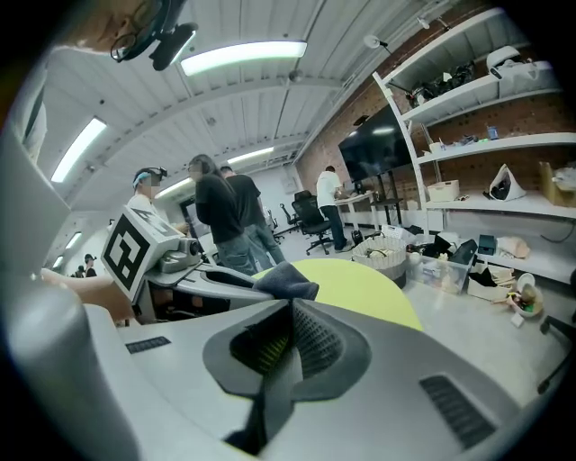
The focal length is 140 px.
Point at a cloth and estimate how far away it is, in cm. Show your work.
Position in the image: (285, 283)
Opposite edges: (266, 274), (317, 294)
Size in the image = √((317 - 266)² + (294 - 274)²) = 55 px
Physical size ≈ 6.7 cm
Depth = focal length · physical size / size in the image = 140 · 6.7 / 55 = 17.1 cm
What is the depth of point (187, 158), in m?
2.631
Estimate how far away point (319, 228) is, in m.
2.368
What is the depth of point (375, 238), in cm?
128.0
